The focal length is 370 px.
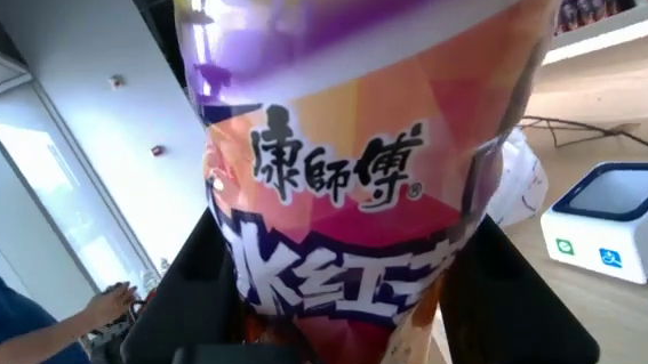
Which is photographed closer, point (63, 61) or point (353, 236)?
point (353, 236)

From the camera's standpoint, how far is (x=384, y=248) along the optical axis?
6.7 centimetres

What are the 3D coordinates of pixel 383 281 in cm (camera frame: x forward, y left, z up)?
(7.1, -1.1, -1.9)

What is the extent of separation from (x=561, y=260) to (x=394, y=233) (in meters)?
0.430

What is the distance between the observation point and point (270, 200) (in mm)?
63

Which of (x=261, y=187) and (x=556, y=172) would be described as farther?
(x=556, y=172)

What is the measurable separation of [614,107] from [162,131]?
10.505 ft

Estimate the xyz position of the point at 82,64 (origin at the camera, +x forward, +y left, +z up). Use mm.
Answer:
(3004, 2012, 984)

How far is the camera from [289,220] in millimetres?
64

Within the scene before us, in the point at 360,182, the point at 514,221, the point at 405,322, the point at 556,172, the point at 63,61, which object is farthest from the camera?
the point at 63,61

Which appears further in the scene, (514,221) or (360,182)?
(514,221)

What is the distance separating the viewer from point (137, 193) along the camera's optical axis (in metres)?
3.258

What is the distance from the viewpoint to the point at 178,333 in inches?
2.65

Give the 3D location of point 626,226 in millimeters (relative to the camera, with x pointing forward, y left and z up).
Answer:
(334, -267, -39)

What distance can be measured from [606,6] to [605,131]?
4.756 feet

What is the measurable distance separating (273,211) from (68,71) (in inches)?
147.17

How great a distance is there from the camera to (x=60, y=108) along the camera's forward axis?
3.046m

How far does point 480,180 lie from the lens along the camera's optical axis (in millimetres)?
67

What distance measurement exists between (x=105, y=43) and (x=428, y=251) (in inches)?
143.94

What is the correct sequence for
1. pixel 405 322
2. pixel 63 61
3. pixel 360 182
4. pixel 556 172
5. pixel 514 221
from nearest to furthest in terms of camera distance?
1. pixel 360 182
2. pixel 405 322
3. pixel 514 221
4. pixel 556 172
5. pixel 63 61

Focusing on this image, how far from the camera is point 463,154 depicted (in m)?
0.062

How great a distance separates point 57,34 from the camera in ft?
9.621
